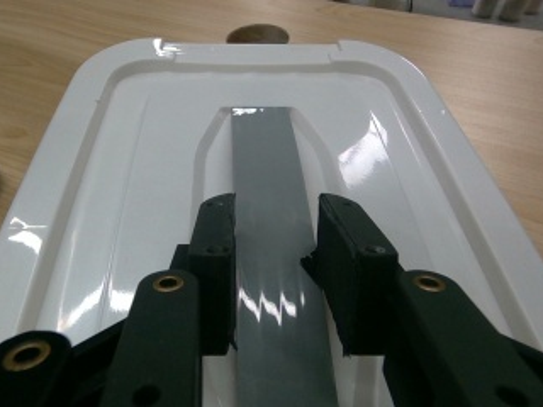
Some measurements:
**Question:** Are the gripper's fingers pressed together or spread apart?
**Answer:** Spread apart

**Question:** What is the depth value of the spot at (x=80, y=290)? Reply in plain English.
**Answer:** The range from the camera to the spot at (x=80, y=290) is 12.7 cm.

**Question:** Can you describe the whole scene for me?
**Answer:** A black gripper with brass-coloured rings reaches over a glossy white plastic piece with rounded corners and a raised rim. A smooth grey strip runs down its middle, passing between the gripper's two fingers. It all sits on a light wood-grain surface, with shiny reflections on the plastic and a dark rounded object just beyond the far edge.

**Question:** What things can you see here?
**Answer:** A black two-fingered gripper, a glossy white plastic lid or panel with a grey strip along its middle, a wooden-looking surface, and a dark rounded object at the far edge.

